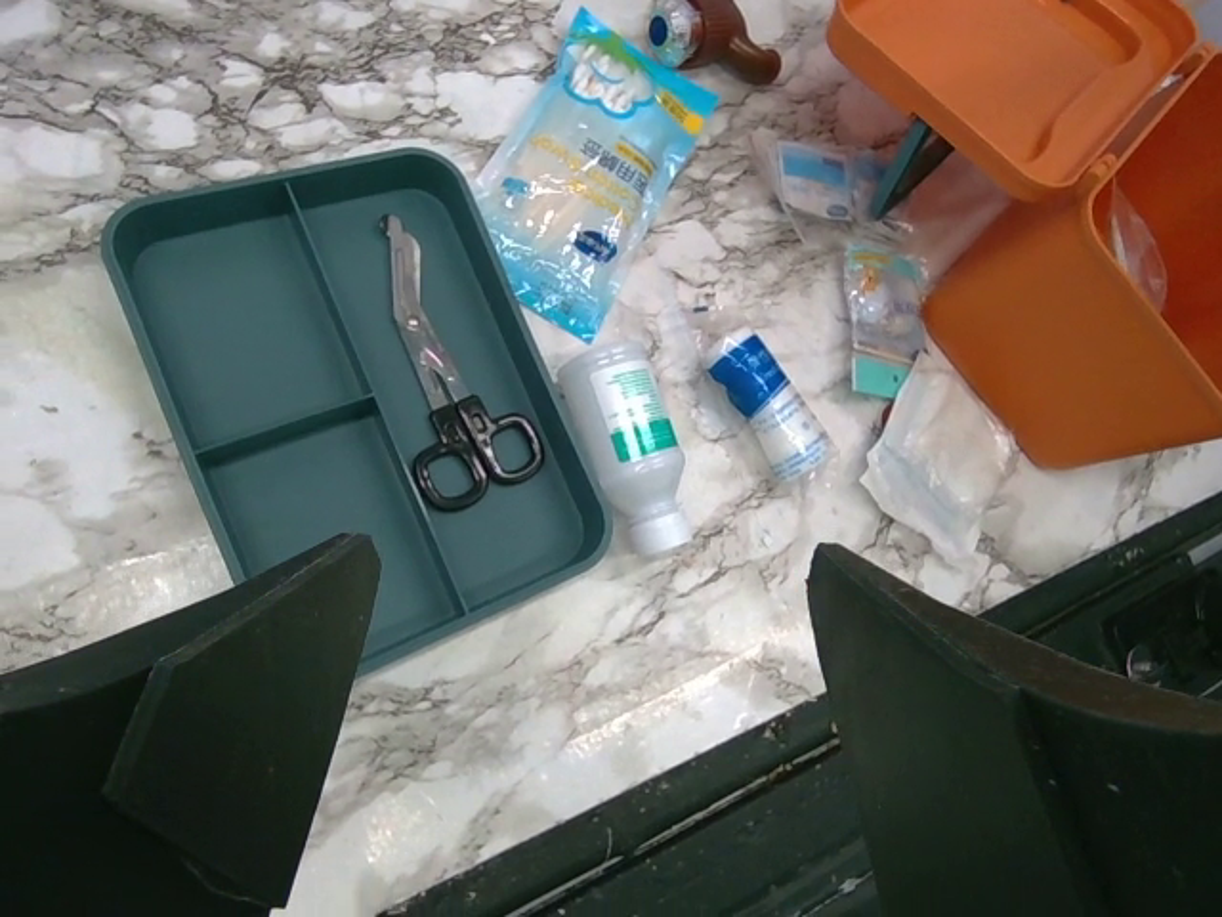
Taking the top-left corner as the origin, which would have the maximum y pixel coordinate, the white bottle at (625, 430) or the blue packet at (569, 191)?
the white bottle
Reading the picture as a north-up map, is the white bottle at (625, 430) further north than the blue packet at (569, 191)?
no
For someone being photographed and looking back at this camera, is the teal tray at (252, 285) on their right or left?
right
